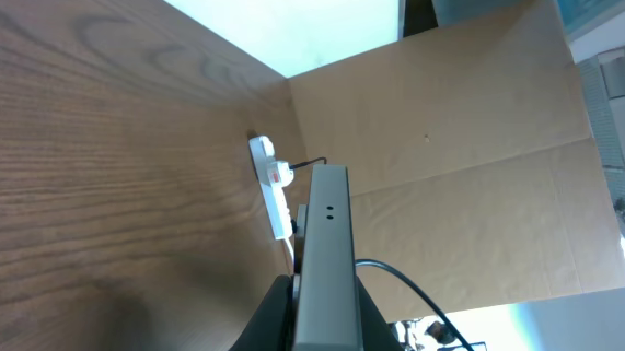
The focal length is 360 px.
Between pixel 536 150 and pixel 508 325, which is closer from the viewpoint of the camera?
pixel 536 150

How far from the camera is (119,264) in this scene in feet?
1.098

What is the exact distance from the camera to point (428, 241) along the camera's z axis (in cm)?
102.9

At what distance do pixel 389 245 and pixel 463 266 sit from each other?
0.705ft

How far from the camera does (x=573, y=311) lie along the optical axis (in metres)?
2.815

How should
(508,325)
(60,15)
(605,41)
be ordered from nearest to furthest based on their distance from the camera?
(60,15), (605,41), (508,325)

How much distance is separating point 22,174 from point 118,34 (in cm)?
22.2

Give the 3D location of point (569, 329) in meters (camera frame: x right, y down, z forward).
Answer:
(2.084, 1.251, 2.826)

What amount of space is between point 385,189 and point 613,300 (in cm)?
287.3

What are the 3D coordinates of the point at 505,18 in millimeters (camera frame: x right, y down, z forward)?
(520, -425, 932)

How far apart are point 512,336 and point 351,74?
9.697 ft

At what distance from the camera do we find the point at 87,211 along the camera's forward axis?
315mm

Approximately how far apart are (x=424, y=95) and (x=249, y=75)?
50.7cm

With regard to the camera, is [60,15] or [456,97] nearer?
[60,15]

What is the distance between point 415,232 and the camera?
3.410 ft

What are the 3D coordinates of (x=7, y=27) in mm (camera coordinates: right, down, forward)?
(-246, -119, 287)

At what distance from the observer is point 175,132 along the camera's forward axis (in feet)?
1.568

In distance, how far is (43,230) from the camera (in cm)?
27.4

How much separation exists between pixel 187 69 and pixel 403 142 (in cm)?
67.2

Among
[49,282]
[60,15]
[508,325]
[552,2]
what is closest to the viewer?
[49,282]

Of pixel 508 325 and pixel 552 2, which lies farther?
pixel 508 325

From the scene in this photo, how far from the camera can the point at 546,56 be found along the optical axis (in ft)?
2.977

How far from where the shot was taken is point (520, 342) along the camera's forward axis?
9.635 feet
